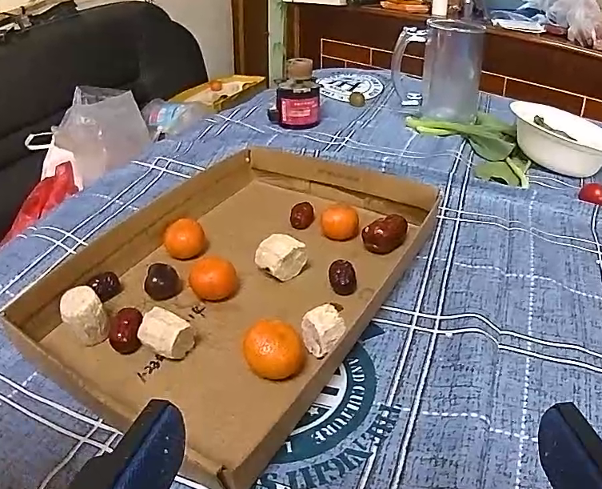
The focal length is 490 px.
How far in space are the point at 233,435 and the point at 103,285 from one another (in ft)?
0.532

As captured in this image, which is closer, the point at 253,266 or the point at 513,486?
the point at 513,486

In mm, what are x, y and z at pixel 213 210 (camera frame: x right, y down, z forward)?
(-83, -32, 456)

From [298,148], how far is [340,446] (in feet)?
1.282

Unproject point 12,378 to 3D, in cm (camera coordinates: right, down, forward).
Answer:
(-19.7, 8.6, 28.2)

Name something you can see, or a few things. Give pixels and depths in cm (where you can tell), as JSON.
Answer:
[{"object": "glass mug", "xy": [452, 69]}, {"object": "dark jar", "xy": [298, 106], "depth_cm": 61.7}, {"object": "shallow cardboard tray", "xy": [240, 470], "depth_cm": 20.2}, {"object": "small tomato", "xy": [592, 194], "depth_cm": 45.5}, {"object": "white bowl", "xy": [564, 134]}]

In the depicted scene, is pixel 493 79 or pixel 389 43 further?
pixel 389 43

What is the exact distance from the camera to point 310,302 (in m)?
0.341

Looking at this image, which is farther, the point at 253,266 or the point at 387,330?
the point at 253,266

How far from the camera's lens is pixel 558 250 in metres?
0.395

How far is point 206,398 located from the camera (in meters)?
0.272

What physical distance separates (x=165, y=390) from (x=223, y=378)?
3.6cm

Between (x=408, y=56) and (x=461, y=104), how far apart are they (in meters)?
0.657

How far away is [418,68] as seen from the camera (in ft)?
3.888

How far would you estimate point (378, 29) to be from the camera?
3.993ft

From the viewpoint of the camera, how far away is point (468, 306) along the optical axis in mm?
334

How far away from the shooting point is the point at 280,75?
171.8 cm

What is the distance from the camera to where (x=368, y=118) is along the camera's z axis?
0.665 meters
